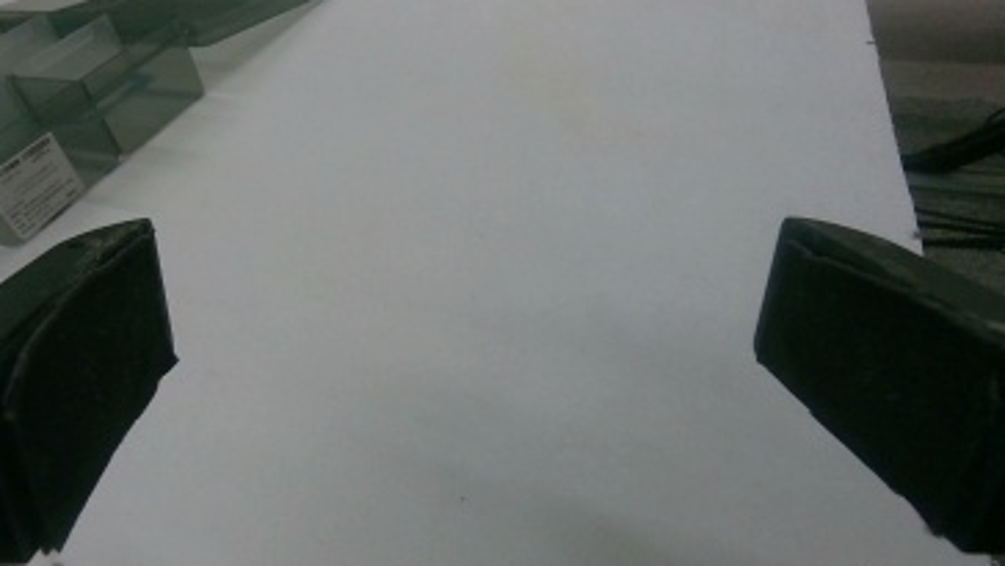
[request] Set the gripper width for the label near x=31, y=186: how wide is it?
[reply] Around 3.2 cm
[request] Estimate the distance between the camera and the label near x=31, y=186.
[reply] Around 23.9 cm
